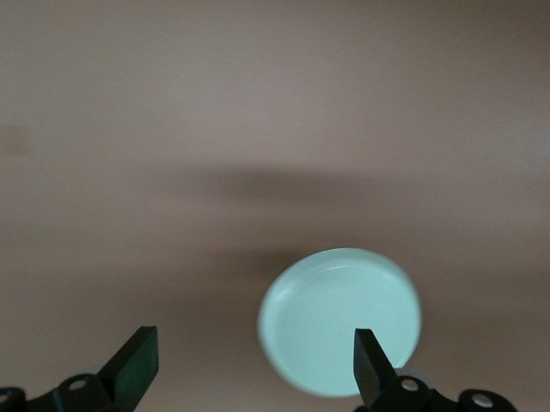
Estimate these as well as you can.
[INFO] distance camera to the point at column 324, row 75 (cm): 31.0
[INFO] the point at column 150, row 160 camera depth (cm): 32.3
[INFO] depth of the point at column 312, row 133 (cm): 32.3
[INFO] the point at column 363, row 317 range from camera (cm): 37.6
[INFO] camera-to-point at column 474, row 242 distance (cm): 36.1
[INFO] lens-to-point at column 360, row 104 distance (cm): 31.8
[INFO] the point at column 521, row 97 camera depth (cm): 32.5
